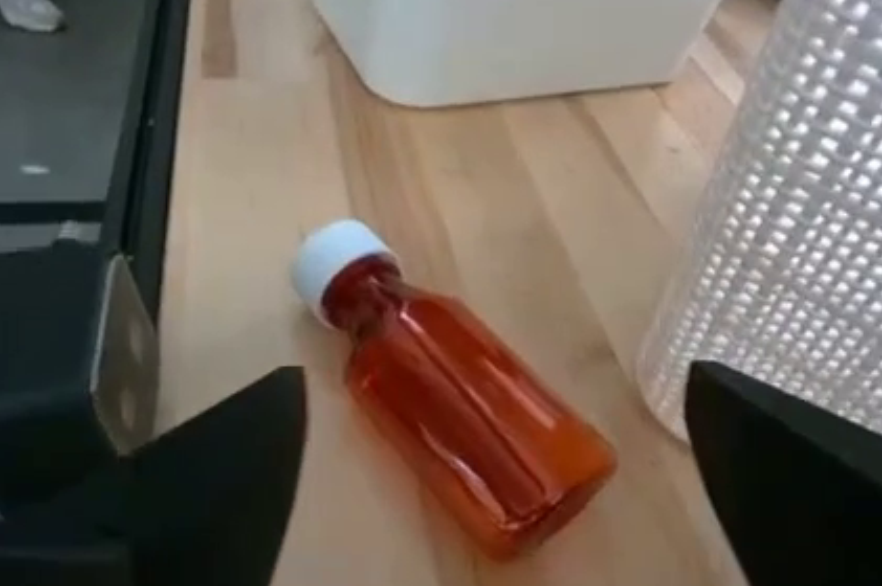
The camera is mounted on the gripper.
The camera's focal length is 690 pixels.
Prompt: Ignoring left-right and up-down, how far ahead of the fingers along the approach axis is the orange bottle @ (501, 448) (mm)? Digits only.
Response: 44

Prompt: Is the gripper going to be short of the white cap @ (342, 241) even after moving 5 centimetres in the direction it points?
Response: yes

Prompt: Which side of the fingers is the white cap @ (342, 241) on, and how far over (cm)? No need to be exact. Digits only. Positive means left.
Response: +4

